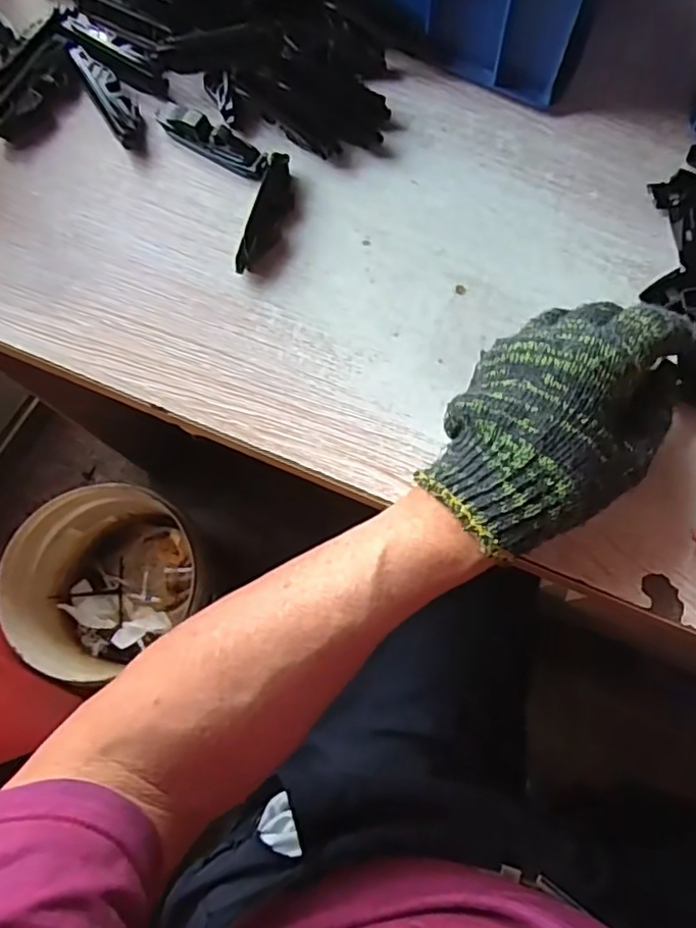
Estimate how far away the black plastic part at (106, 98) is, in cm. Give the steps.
Edges: (77, 45), (141, 148)
Physical span ≈ 7.6 cm
Span in the image = √((141 - 77)² + (148 - 45)²) = 121 px
Focal length ≈ 620 px
Distance = focal length × physical span / span in the image = 620 × 7.6 / 121 = 38.9 cm
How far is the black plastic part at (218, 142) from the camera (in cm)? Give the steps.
Edges: (159, 111), (264, 170)
Physical span ≈ 7.4 cm
Span in the image = √((264 - 159)² + (170 - 111)²) = 120 px
Distance = focal length × physical span / span in the image = 620 × 7.4 / 120 = 38.2 cm
